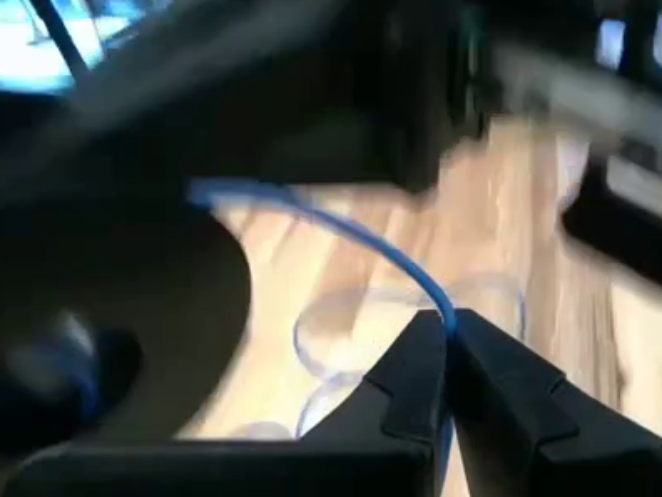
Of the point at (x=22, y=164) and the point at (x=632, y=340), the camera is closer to the point at (x=22, y=164).
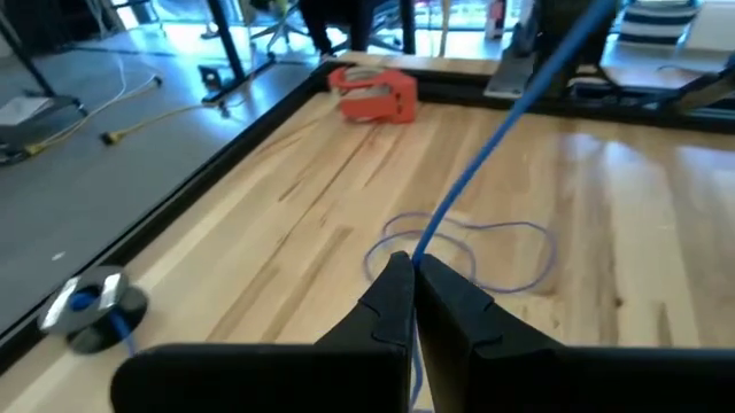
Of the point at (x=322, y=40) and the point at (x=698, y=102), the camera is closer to the point at (x=698, y=102).
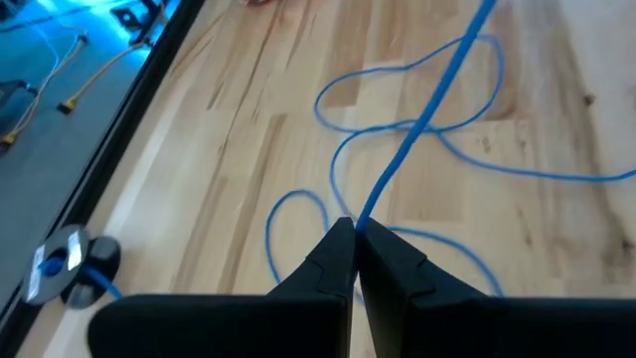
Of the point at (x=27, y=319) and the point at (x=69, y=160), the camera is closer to the point at (x=27, y=319).
